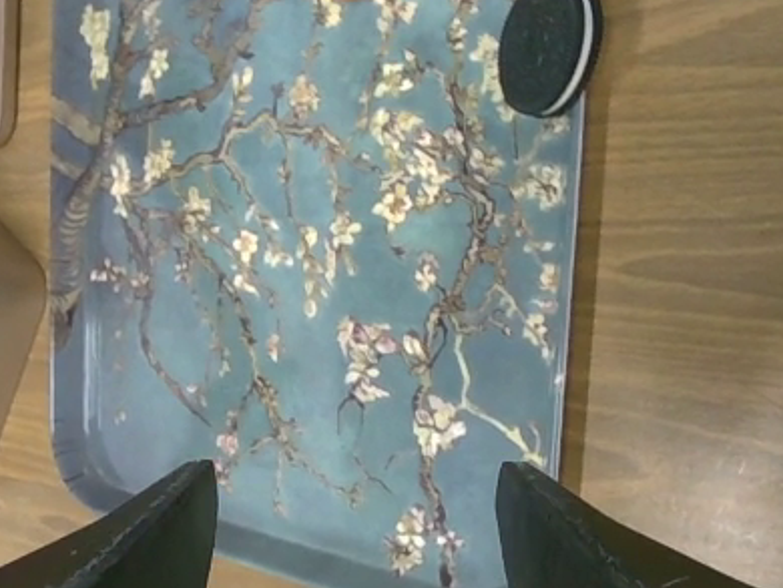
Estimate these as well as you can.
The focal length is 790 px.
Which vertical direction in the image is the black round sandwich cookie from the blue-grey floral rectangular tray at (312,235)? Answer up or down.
up
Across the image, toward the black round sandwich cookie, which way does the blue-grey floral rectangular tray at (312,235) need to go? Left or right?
right
